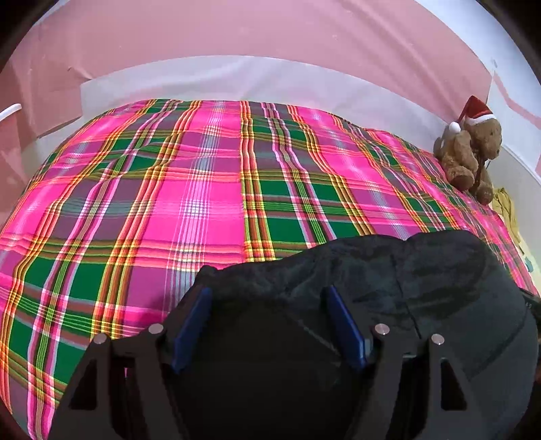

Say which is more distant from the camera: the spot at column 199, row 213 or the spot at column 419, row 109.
The spot at column 419, row 109.
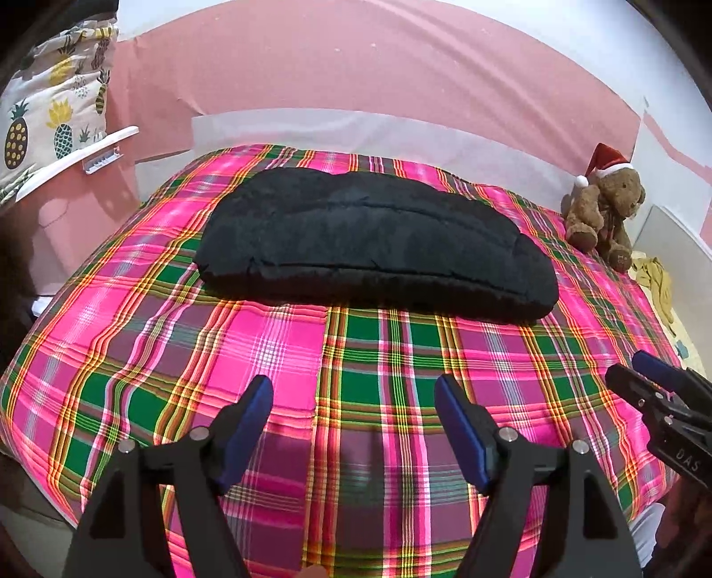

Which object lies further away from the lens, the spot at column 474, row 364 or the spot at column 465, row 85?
The spot at column 465, row 85.
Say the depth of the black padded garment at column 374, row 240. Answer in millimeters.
276 millimeters.
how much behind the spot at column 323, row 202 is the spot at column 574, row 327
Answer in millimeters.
57 millimeters.
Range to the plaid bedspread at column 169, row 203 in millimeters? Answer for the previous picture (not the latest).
205 millimeters.
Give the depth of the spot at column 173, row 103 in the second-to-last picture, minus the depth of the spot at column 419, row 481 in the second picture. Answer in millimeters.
256 millimeters.
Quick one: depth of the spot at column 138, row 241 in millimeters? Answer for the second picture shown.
344 millimeters.
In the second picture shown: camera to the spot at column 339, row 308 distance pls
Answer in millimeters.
308 millimeters.
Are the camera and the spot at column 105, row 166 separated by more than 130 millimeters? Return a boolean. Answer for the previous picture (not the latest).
True
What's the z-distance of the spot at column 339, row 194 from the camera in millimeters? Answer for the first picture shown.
277 millimeters.
